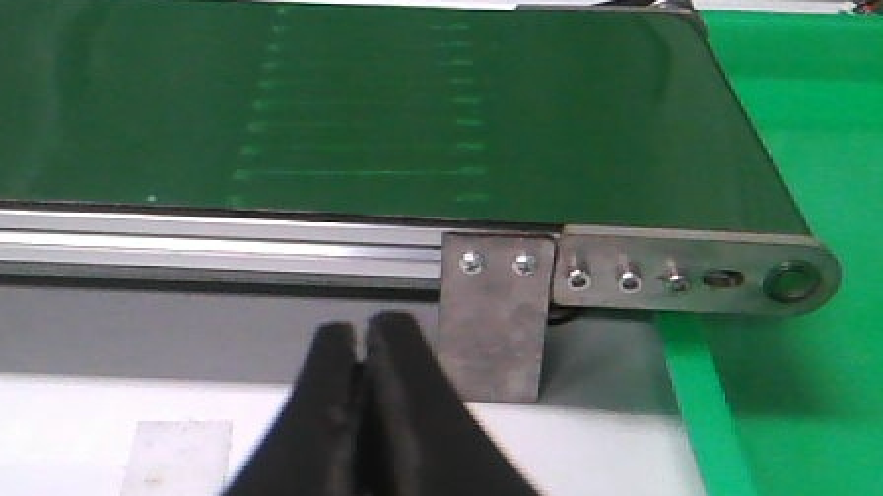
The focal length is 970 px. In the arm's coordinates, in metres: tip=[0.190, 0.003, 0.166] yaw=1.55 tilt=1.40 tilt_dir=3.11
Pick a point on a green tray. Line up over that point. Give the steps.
Green tray: at (858, 327)
Going straight down, the gripper lands: below the image
Gap right in the image ≈ 0.181 m
Gap up in the image ≈ 0.183 m
Image right, in the arm's axes = (cos(yaw), sin(yaw)) = (cos(1.55), sin(1.55)) = (0.021, 1.000)
Image up, in the arm's axes = (-sin(yaw), cos(yaw)) = (-1.000, 0.021)
Move = gap right × image right + gap up × image up = 0.181 × (0.021, 1.000) + 0.183 × (-1.000, 0.021) = (-0.179, 0.185) m
New position = tip + move = (0.190, 0.003) + (-0.179, 0.185) = (0.011, 0.188) m
Length of the move = √((-0.179)² + 0.185²) = 0.257 m
Lined up before moving (within 0.02 m)? 0.257 ≥ 0.02, so no
